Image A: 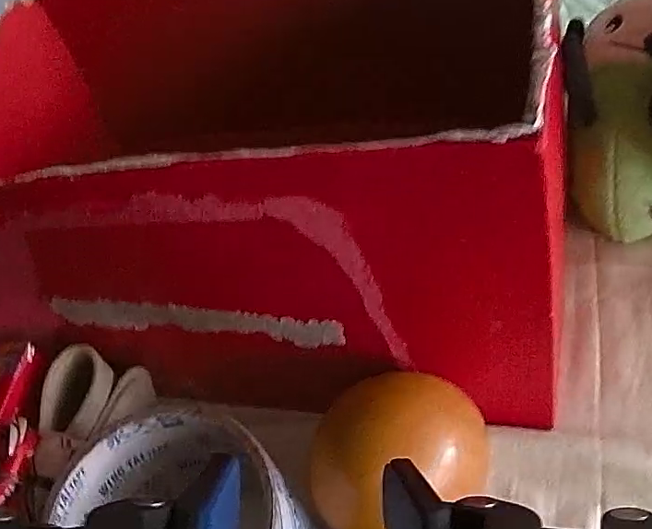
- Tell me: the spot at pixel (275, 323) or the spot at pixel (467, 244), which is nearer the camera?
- Closer: the spot at pixel (467, 244)
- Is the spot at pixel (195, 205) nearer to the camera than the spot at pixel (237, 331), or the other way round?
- Going with the spot at pixel (195, 205).
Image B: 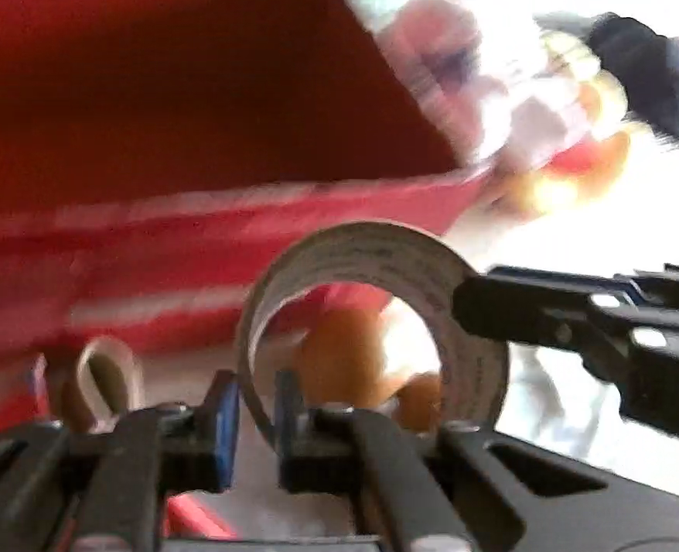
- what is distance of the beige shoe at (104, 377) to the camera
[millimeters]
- It's about 234 mm away.
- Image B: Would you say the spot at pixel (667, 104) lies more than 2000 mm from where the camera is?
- no
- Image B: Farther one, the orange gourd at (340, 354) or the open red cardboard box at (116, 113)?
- The open red cardboard box is the farther one.
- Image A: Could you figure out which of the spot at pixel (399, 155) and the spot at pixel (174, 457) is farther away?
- That would be the spot at pixel (174, 457).
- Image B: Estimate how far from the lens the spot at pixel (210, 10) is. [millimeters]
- Looks like 324 mm.
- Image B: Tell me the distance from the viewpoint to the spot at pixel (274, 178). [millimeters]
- About 385 mm from the camera.
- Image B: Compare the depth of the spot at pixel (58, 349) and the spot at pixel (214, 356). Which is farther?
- Probably the spot at pixel (214, 356).
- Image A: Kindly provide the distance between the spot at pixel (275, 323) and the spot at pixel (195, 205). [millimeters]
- The distance is about 53 mm.
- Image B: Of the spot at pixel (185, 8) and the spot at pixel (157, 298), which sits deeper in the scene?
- The spot at pixel (185, 8), by depth.
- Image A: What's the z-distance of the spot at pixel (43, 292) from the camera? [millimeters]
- Somewhere near 242 mm.
